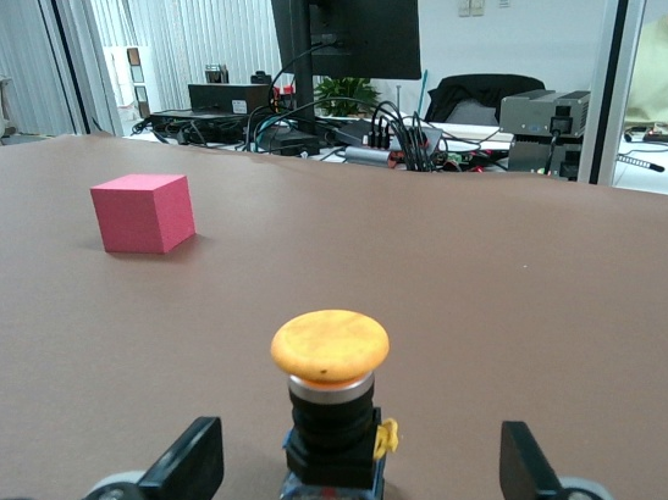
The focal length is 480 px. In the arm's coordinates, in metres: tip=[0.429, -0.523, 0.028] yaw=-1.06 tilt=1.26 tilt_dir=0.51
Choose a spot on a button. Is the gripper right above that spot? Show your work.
Button: at (330, 422)
Spot straight below the gripper: (362, 447)
Offset right in the image: about -0.009 m
Offset up in the image: about -0.009 m (measured in the arm's xy plane; from this camera angle, the point appears above the landing spot)
Image right, in the arm's axes = (cos(yaw), sin(yaw)) = (cos(-1.06), sin(-1.06)) = (0.489, -0.872)
Image up, in the arm's axes = (-sin(yaw), cos(yaw)) = (0.872, 0.489)
Move = offset right * image right + offset up * image up = -0.009 * (0.489, -0.872) + (-0.009) * (0.872, 0.489) = (-0.012, 0.003) m
Goal = tip + move = (0.429, -0.523) + (-0.012, 0.003) = (0.417, -0.520) m
Distance to move = sqrt((-0.012)^2 + 0.003^2) = 0.012 m
Lined up (within 0.02 m)? 0.012 < 0.02, so yes
